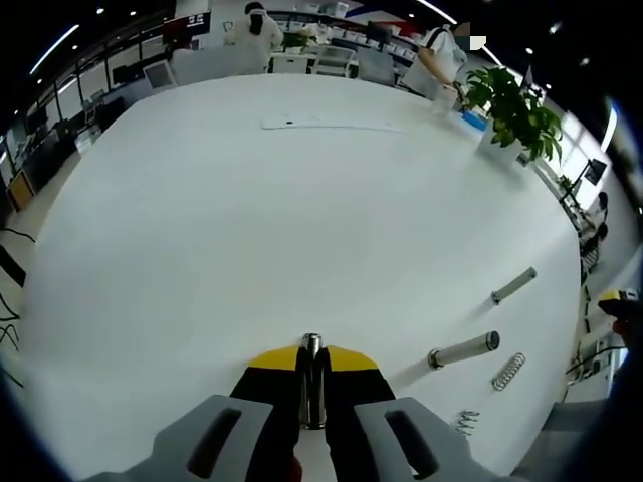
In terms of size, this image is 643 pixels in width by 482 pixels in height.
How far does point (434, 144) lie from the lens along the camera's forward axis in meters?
0.37

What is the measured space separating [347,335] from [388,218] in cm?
12.3

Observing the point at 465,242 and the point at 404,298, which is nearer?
the point at 404,298

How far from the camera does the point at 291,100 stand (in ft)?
1.27

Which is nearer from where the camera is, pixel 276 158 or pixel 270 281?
pixel 270 281

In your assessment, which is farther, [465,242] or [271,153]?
[271,153]

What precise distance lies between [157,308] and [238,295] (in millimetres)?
66

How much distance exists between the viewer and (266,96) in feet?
1.29

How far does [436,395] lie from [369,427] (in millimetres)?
113

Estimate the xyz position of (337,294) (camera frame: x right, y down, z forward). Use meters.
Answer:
(0.015, 0.031, 0.149)

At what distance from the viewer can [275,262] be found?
0.16 metres

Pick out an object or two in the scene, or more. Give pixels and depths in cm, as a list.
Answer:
- metal pin [312,393]: 10.5 cm

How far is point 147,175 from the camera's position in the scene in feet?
0.65

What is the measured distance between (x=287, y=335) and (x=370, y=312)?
60mm

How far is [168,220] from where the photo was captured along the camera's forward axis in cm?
16.4

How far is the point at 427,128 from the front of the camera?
0.44 m

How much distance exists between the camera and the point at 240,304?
0.13 metres

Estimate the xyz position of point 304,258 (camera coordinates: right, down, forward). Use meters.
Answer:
(-0.009, 0.006, 0.162)
